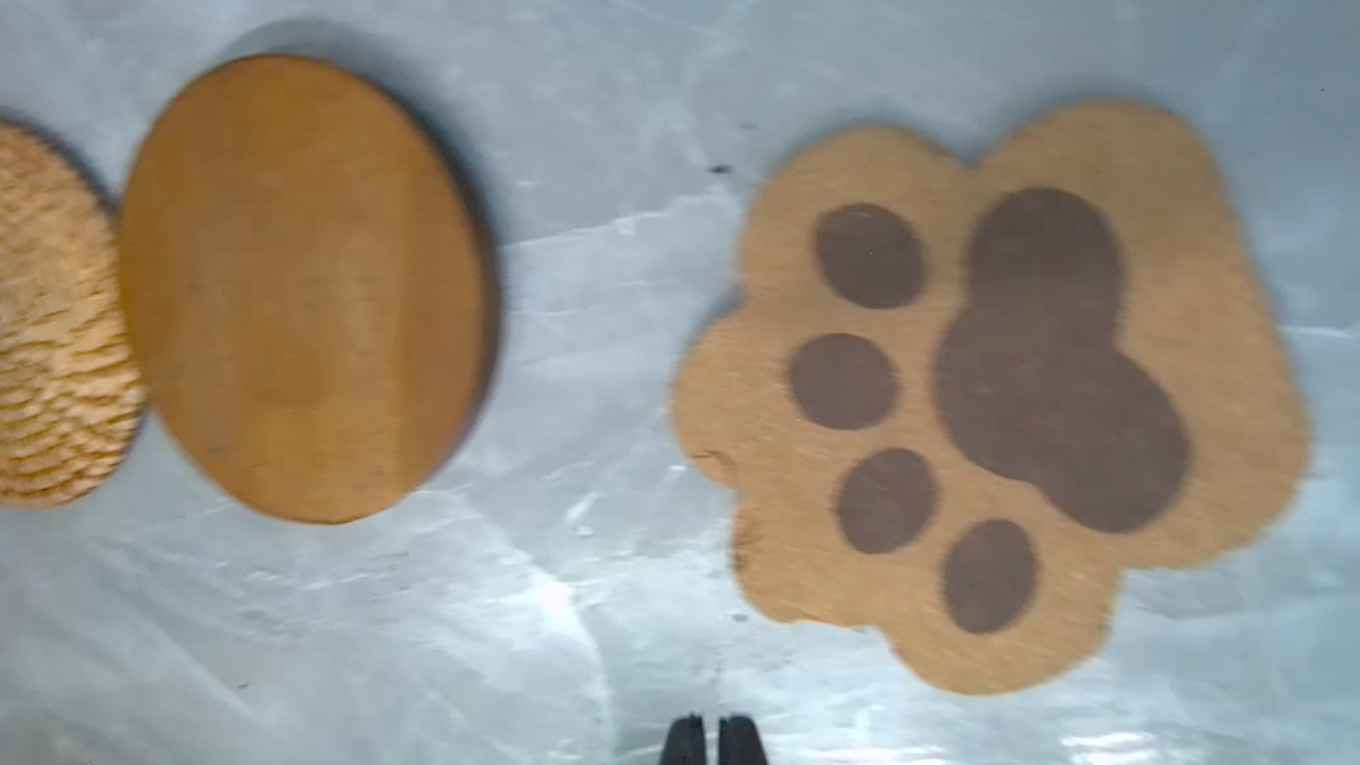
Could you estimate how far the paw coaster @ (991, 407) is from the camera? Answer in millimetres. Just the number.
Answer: 148
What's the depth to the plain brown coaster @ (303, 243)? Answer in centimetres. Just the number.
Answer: 17.3
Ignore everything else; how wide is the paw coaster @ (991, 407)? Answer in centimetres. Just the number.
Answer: 11.4
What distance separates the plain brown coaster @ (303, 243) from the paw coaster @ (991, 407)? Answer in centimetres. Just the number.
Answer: 16.7
